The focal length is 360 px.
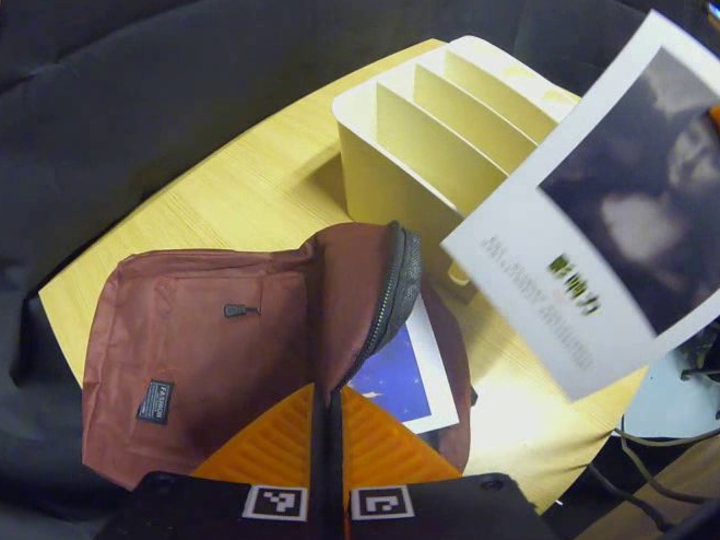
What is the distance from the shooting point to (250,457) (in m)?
0.089

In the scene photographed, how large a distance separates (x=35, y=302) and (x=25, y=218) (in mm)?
197

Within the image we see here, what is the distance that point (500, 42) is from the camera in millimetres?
926

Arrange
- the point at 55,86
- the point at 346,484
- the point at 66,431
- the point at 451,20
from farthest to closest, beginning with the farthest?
the point at 451,20
the point at 66,431
the point at 55,86
the point at 346,484

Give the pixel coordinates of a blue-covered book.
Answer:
(406,384)

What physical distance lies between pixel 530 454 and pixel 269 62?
0.704 m

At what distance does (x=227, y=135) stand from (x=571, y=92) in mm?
1280

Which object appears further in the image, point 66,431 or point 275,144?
point 275,144

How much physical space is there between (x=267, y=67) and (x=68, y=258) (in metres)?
0.477

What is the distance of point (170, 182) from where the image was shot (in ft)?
1.617

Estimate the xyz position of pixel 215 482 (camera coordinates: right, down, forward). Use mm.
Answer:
(-34, 62, 68)

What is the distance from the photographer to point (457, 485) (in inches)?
2.79

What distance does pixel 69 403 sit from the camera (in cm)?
34.9

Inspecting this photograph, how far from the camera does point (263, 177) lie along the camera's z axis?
0.514 meters

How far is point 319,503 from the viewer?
0.229 ft

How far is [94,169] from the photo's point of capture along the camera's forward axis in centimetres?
33.4

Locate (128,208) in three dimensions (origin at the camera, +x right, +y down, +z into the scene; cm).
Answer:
(-35.6, -10.6, 44.8)

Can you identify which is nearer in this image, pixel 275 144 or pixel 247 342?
pixel 247 342
